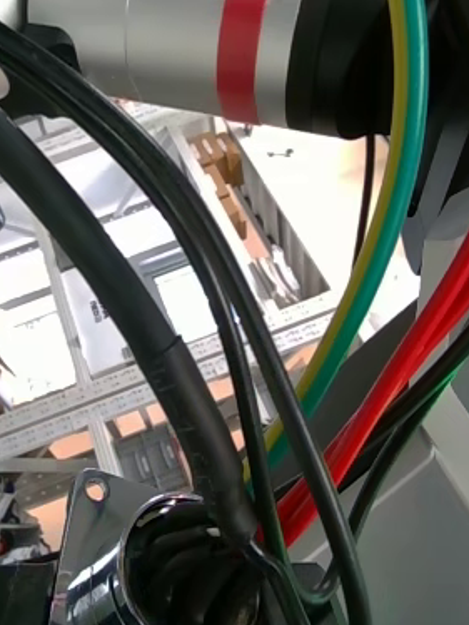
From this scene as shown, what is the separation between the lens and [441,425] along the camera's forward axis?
0.15 m

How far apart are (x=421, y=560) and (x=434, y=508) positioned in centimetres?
1.2

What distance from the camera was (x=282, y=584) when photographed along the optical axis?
0.09 metres

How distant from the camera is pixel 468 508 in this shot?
0.14m

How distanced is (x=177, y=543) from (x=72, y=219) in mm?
50

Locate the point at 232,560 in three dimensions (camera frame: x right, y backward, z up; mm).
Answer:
(0, -93, -35)

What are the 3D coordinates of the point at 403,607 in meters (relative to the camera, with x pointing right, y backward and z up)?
(0.037, -0.150, -0.065)

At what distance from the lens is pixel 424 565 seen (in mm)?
151

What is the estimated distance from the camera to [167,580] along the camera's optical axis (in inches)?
3.68

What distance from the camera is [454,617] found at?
144mm

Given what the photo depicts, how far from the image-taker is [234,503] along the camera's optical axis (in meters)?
0.09

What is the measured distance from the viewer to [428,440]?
155 millimetres

